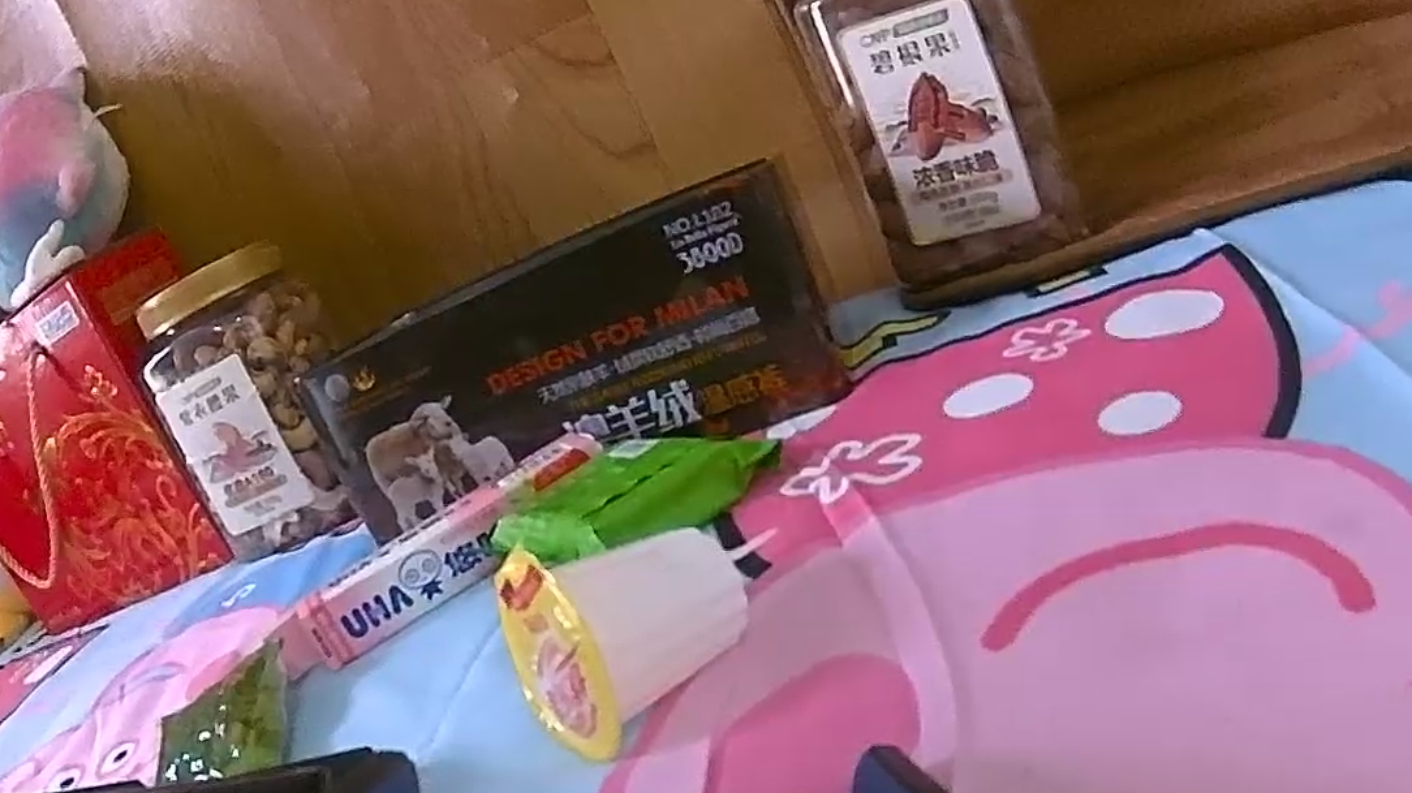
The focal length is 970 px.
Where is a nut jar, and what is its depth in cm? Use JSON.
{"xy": [913, 35], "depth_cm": 33.9}
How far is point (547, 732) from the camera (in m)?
0.222
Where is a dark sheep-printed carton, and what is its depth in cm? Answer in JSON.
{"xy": [674, 317], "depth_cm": 32.6}
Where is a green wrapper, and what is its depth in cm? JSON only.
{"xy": [653, 487], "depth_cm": 27.8}
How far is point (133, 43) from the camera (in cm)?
51.6
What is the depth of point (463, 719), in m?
0.245
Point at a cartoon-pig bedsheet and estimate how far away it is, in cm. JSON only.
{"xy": [1304, 522], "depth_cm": 15.8}
